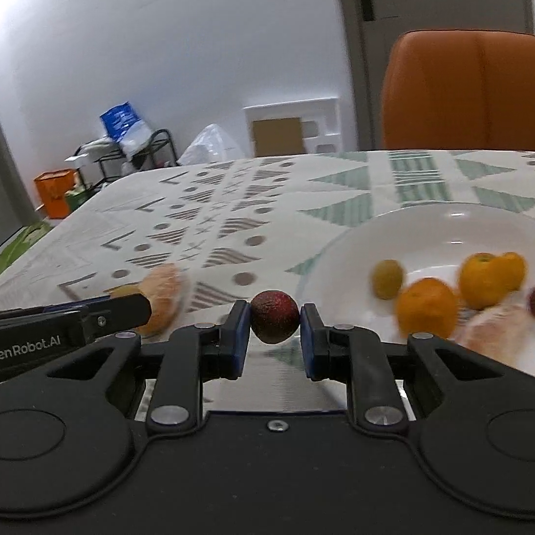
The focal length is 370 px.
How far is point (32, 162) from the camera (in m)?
2.300
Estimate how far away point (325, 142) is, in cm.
167.8
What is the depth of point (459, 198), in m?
0.336
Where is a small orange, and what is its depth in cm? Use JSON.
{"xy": [426, 307], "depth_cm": 19.1}
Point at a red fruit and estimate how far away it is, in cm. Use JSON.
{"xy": [273, 311], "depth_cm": 13.0}
